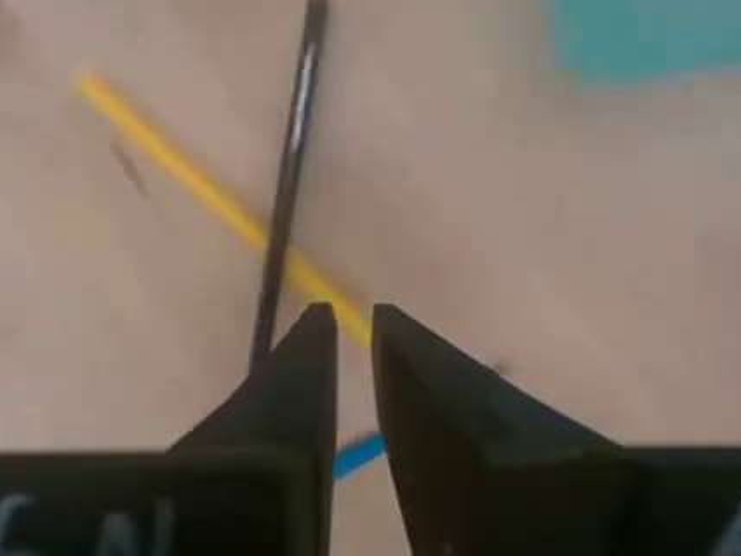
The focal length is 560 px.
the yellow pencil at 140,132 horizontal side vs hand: Left
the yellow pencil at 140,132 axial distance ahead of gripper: 12 cm
